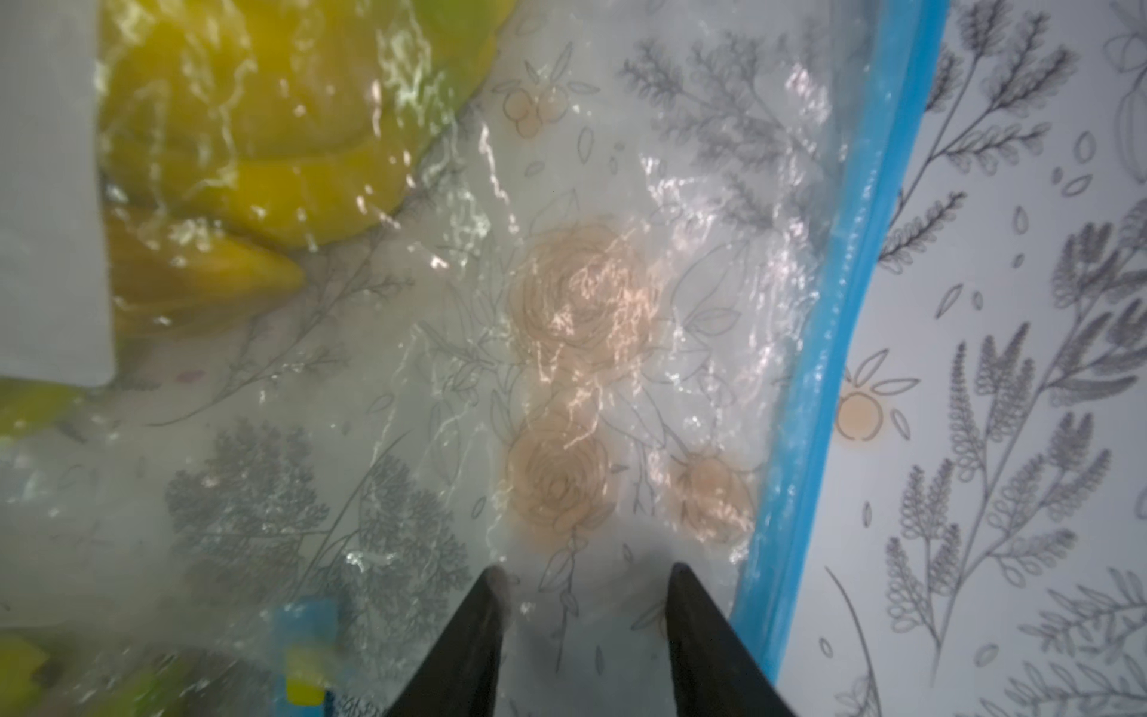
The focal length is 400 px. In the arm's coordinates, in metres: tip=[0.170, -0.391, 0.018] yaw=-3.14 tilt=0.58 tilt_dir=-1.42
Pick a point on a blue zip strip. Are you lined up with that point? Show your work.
Blue zip strip: at (905, 48)
Where the gripper would land: (582, 574)
Gap right in the picture ≈ 0.081 m
Gap up in the picture ≈ 0.120 m
Picture right, in the arm's axes = (cos(yaw), sin(yaw)) = (cos(-3.14), sin(-3.14)) = (-1.000, -0.002)
Picture up, in the arm's axes = (-sin(yaw), cos(yaw)) = (0.002, -1.000)
Move = gap right × picture right + gap up × picture up = 0.081 × (-1.000, -0.002) + 0.120 × (0.002, -1.000) = (-0.081, -0.120) m
Goal = tip + move = (0.170, -0.391) + (-0.081, -0.120) = (0.089, -0.511) m
Distance to move = √((-0.081)² + (-0.120)²) = 0.145 m
Lined up (within 0.02 m)? 0.145 ≥ 0.02, so no
